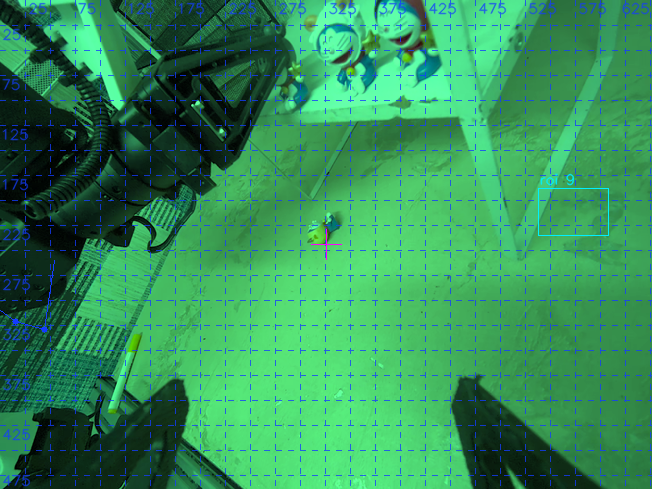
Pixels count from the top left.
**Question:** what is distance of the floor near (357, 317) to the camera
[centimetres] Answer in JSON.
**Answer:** {"value_cm": 30.0}

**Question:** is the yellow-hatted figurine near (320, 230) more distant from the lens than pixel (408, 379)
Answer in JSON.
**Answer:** {"value": true}

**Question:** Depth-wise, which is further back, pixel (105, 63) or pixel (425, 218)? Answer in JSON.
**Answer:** {"value": "pixel (425, 218)"}

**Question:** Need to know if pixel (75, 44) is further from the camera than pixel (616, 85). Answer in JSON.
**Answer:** {"value": false}

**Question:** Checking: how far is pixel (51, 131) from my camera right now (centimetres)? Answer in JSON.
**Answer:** {"value_cm": 17.4}

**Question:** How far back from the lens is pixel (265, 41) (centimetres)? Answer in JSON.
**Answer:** {"value_cm": 17.7}

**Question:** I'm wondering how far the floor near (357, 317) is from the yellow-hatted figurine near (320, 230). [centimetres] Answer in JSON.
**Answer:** {"value_cm": 11.5}

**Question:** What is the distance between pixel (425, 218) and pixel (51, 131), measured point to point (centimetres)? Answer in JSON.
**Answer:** {"value_cm": 31.5}

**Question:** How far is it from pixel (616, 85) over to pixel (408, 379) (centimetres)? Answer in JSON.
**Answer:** {"value_cm": 30.1}

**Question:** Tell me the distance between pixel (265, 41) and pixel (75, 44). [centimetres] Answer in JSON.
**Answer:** {"value_cm": 11.2}

